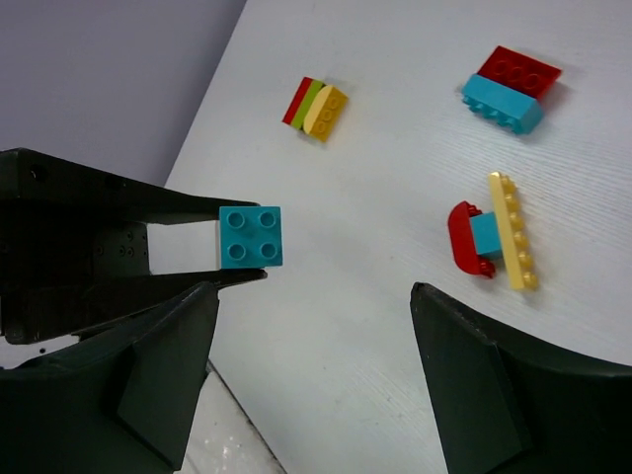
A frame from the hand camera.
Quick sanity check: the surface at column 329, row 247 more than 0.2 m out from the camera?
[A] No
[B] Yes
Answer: B
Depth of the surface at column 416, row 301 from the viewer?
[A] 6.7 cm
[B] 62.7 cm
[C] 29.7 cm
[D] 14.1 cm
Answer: D
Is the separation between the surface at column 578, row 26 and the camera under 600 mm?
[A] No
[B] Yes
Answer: B
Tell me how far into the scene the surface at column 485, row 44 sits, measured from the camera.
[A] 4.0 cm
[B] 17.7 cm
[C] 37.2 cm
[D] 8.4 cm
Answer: C
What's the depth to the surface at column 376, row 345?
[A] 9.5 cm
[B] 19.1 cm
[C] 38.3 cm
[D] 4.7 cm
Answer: C
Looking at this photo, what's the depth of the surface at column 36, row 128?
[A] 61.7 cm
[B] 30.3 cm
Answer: A
